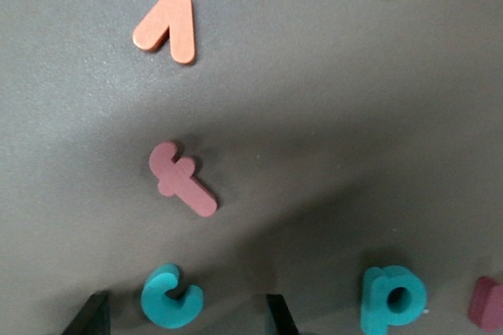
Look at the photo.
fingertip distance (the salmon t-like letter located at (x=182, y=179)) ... 67 mm.
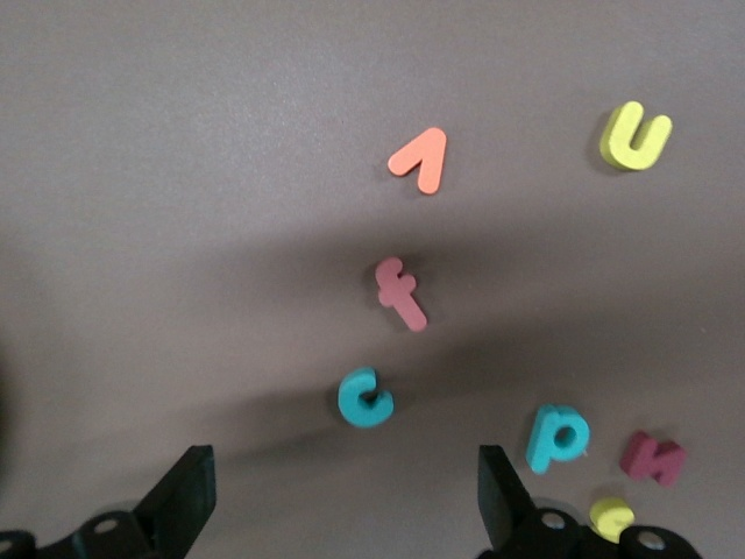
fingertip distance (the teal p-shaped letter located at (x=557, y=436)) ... 108 mm.
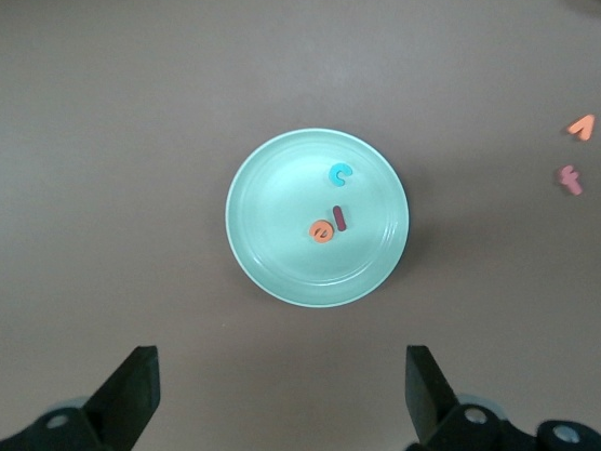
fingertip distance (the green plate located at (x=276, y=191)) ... 312 mm.
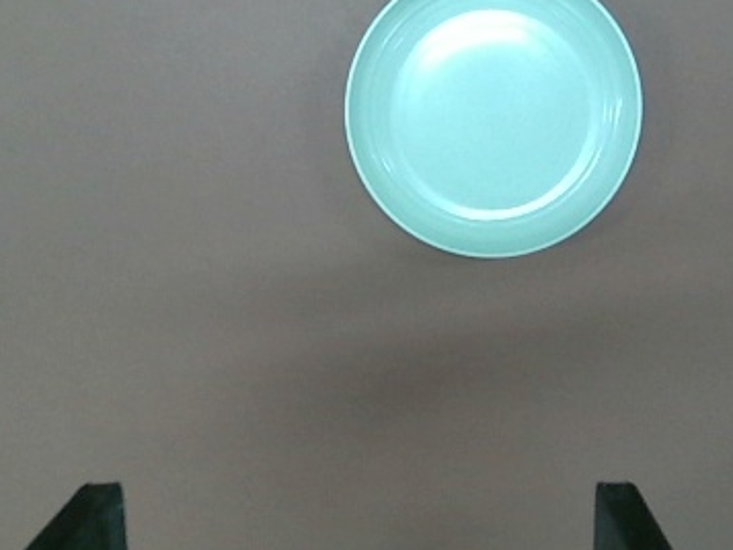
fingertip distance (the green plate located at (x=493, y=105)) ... 407 mm.
